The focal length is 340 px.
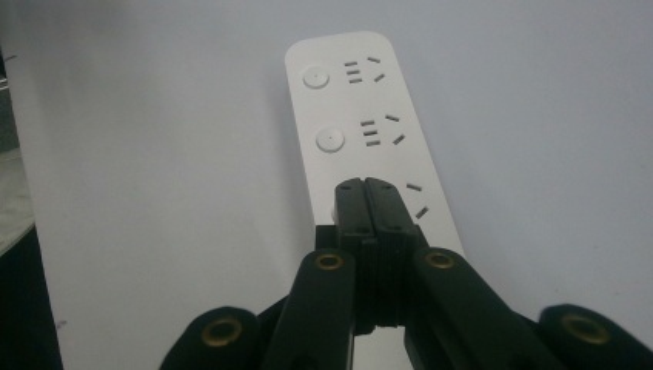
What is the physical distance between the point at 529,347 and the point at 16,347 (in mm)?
251

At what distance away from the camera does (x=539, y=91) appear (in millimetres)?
235

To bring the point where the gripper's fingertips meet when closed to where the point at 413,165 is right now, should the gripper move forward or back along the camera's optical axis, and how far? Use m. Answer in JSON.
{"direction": "forward", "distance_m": 0.062}

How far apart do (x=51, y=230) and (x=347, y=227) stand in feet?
0.657

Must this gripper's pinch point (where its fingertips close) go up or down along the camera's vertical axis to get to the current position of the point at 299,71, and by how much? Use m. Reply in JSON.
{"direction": "up", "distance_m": 0.073}

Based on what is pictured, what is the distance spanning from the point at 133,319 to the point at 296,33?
0.216 metres

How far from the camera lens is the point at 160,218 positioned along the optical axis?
7.68 inches

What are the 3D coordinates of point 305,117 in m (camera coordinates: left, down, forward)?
(0.011, -0.037, 0.186)

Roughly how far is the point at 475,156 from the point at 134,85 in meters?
0.235

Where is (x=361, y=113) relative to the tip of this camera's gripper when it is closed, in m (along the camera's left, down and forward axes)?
(-0.011, -0.046, 0.074)

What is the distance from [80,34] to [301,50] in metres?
0.176

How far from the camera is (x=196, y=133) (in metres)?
0.217

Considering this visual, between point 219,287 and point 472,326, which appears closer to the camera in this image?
point 472,326

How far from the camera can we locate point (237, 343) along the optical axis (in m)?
0.053

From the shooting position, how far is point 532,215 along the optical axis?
200 mm

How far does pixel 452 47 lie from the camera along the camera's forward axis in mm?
249

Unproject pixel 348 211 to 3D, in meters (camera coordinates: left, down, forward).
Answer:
(-0.006, 0.007, 0.082)

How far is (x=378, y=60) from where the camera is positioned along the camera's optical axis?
20.1 cm

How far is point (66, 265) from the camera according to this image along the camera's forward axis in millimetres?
184

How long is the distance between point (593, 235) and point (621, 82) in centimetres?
12.5

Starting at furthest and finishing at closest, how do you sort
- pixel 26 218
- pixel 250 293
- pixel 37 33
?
pixel 37 33, pixel 26 218, pixel 250 293

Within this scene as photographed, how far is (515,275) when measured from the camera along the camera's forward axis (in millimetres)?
186

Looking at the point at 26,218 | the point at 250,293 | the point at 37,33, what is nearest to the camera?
the point at 250,293

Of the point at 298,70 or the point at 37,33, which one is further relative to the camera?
the point at 37,33

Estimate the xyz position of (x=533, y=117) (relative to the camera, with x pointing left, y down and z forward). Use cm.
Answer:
(-14.1, -4.5, 22.7)

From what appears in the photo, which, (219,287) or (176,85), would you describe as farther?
(176,85)

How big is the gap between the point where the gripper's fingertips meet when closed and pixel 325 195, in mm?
57
